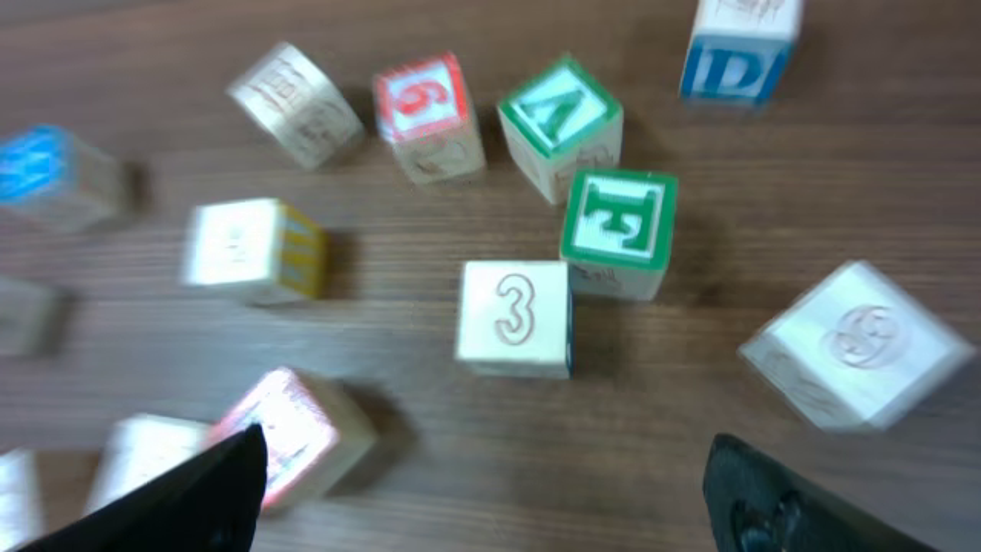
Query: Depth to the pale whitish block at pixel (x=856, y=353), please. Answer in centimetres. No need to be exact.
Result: roughly 12cm
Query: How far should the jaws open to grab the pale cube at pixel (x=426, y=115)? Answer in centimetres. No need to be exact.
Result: roughly 3cm
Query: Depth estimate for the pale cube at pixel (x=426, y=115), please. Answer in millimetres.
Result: roughly 173mm
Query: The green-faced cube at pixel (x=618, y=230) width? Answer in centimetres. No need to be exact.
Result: roughly 3cm
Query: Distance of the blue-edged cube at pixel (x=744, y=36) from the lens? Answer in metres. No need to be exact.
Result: roughly 0.16m
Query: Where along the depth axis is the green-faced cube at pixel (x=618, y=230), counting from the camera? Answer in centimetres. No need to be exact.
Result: roughly 15cm
